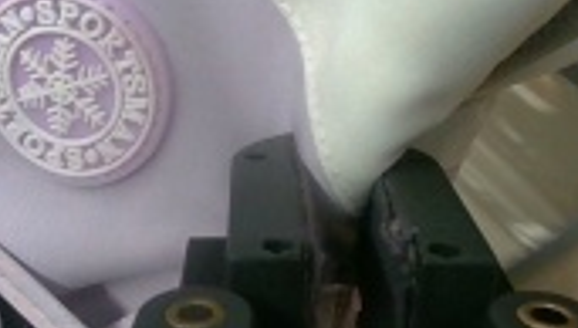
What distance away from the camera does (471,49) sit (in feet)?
0.29

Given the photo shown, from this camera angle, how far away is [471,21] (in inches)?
3.37

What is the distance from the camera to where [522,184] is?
13.04 inches

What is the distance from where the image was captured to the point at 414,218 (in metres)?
0.09

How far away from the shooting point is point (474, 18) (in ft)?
0.28

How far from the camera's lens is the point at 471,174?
0.34 metres
